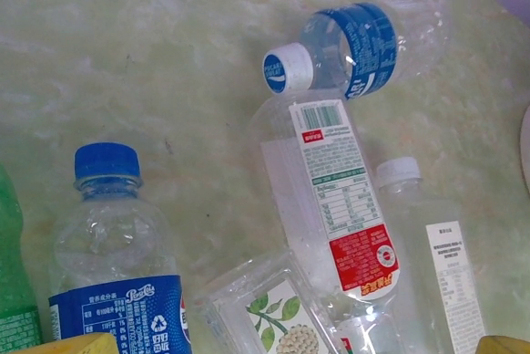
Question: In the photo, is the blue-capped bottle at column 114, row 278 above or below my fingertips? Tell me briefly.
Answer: The blue-capped bottle at column 114, row 278 appears above the fingertips in the photo.

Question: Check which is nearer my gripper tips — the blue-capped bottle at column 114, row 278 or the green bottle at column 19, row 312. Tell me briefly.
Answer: closer: the blue-capped bottle

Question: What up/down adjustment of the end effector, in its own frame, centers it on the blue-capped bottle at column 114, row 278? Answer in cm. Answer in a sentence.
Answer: The gripper should go 2.3 cm down.

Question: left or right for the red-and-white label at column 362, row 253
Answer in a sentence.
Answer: Pretty sure it's right.

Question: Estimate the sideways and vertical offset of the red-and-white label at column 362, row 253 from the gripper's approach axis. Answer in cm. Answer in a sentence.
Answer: Shift 3.8 cm right and 4.4 cm down.

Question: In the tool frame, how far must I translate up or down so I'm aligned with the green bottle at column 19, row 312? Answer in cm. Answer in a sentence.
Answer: It's 3.0 cm down.

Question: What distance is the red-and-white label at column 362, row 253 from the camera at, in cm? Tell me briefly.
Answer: 20.4 cm, roughly.

